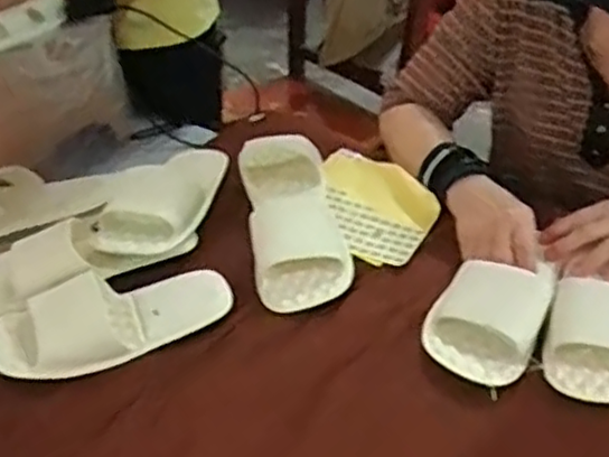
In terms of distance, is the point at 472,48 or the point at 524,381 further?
the point at 472,48

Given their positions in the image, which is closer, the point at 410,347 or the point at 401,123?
the point at 410,347

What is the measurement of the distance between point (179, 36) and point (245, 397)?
71.3cm

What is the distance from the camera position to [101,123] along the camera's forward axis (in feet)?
3.880

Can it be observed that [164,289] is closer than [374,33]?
Yes

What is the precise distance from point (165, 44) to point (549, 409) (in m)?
0.805

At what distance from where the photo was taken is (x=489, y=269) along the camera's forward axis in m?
0.771

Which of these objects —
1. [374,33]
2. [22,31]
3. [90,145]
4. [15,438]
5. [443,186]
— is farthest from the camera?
[374,33]

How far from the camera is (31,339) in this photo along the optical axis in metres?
0.727

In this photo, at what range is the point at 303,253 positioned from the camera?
0.823 metres

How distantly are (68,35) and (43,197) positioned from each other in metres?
0.213

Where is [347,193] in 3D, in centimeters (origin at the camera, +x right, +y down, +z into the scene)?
(5.1, -4.2, 90.8)

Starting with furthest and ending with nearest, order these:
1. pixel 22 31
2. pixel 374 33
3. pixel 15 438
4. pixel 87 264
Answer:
pixel 374 33
pixel 22 31
pixel 87 264
pixel 15 438

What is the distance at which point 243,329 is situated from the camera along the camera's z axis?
2.500 ft

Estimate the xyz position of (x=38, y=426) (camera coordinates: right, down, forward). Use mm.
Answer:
(-239, 177, 688)

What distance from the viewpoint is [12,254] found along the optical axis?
831 mm

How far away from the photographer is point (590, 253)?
795 millimetres

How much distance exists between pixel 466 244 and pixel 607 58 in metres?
0.275

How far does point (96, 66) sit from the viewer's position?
1.100 meters

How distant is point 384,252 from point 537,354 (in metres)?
0.202

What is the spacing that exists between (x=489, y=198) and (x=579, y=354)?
0.191m

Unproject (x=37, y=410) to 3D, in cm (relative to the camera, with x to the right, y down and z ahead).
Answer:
(-24.3, 16.5, 69.6)

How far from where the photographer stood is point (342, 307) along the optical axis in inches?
30.92
